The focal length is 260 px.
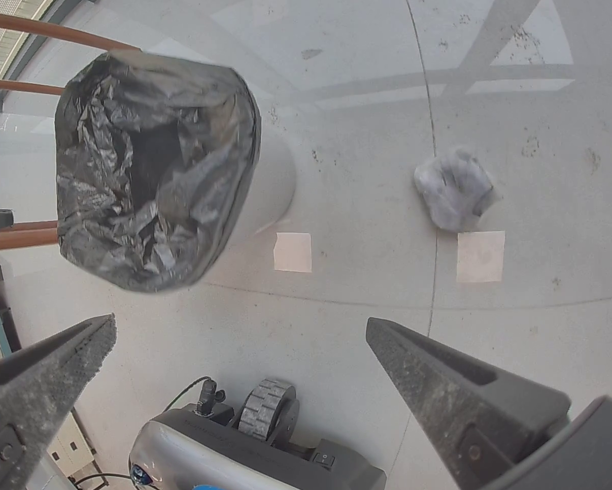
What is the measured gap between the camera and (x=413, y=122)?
13.27 inches

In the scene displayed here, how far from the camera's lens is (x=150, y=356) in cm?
65.3

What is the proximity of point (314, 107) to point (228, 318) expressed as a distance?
1.390 feet

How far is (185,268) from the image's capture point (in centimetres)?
19.5

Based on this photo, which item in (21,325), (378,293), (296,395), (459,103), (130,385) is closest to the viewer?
(459,103)

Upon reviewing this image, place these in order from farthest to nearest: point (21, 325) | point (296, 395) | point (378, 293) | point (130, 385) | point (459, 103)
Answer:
point (21, 325) > point (130, 385) > point (296, 395) > point (378, 293) > point (459, 103)

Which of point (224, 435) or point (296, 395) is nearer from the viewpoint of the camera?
point (224, 435)

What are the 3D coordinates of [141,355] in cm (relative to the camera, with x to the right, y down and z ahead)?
(-46.7, 35.2, 67.3)

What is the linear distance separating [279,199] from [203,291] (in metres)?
0.269

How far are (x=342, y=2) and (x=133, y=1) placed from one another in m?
0.570

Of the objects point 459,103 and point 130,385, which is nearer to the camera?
point 459,103

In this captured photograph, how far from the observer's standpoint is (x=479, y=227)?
348 millimetres

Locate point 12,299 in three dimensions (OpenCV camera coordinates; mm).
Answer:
(-2333, 601, 1336)

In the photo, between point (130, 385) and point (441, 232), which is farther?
point (130, 385)

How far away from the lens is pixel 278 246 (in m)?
0.446

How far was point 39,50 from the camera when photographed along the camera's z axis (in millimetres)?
574

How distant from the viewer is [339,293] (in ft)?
1.420

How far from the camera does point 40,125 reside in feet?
2.110

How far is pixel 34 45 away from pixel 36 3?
0.749 ft

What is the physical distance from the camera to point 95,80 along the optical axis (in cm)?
16.9

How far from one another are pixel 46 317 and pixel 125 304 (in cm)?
95.4

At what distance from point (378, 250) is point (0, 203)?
7.378 ft

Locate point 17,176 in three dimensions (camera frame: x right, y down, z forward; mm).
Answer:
(-1498, -294, 822)
